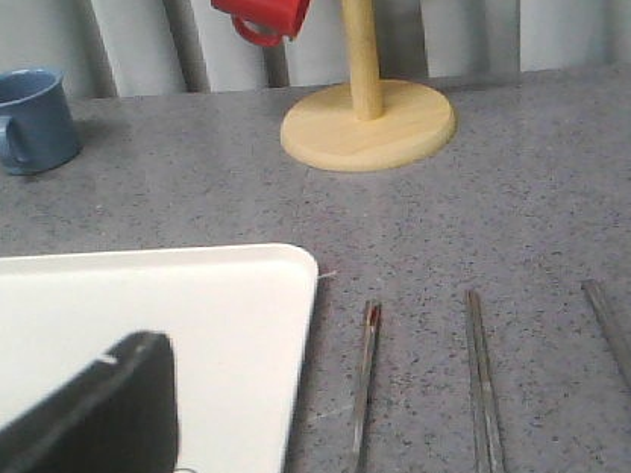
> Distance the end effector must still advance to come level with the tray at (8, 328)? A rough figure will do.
29 centimeters.
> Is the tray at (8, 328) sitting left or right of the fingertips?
Left.
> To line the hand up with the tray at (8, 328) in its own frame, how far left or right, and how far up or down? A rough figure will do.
Left by 24 centimeters, down by 17 centimeters.
